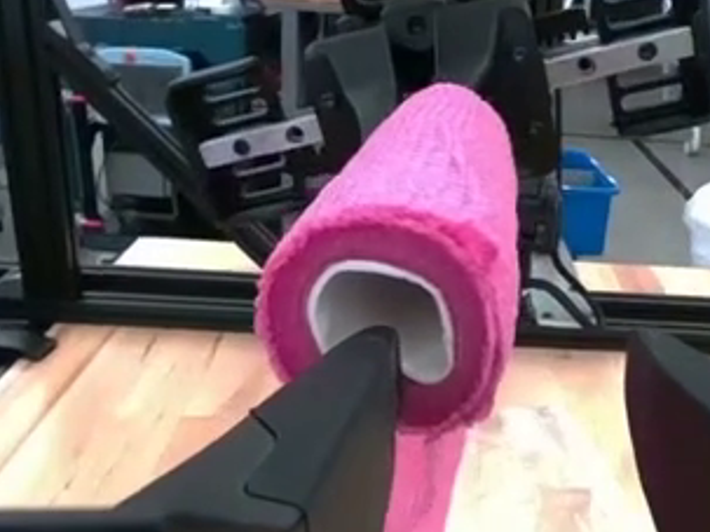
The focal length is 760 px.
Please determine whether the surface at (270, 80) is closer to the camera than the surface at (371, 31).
no

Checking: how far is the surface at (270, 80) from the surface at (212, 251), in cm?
49.3 centimeters

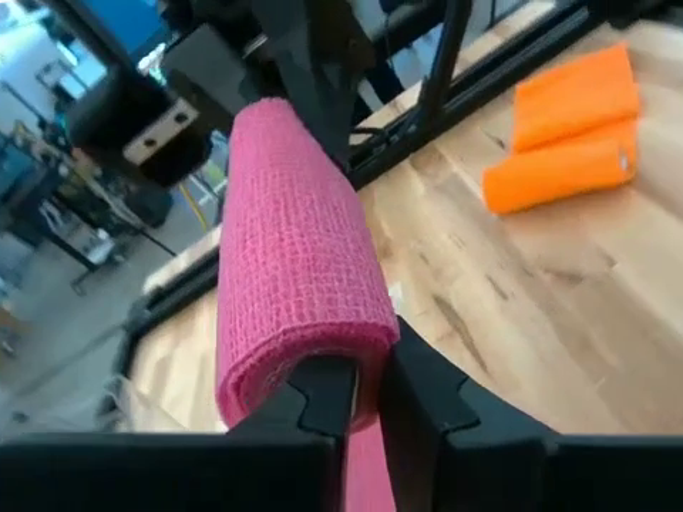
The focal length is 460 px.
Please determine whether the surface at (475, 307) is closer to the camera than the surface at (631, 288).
no

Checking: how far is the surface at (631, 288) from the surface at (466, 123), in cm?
31.5 centimeters

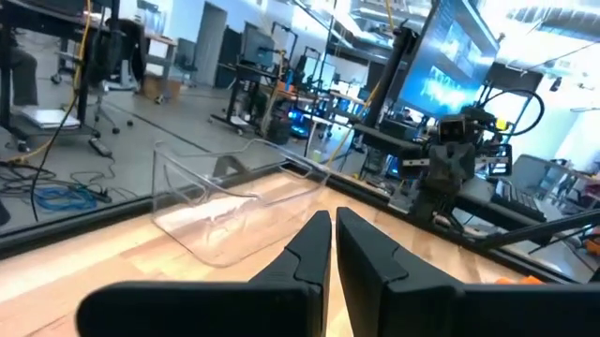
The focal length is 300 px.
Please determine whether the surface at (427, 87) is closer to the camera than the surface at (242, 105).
yes

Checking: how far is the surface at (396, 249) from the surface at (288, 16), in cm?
520.1 centimeters

